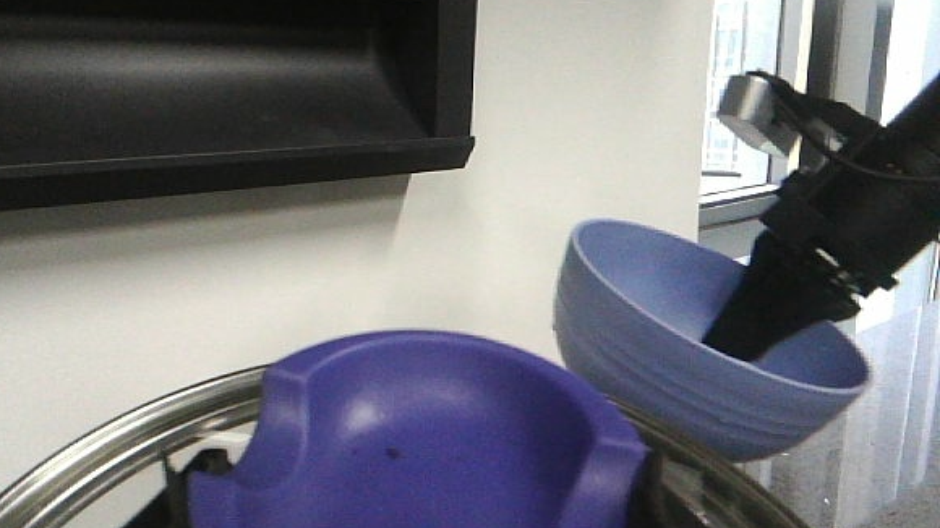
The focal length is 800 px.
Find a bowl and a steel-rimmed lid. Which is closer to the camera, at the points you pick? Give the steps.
Bowl: at (663, 339), depth ≈ 32.1 cm
Steel-rimmed lid: at (47, 486), depth ≈ 15.5 cm
Compare the depths: 15.5 < 32.1
Closer to the camera: steel-rimmed lid
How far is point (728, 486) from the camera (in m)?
0.17
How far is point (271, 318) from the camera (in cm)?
57.1
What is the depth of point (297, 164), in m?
0.49
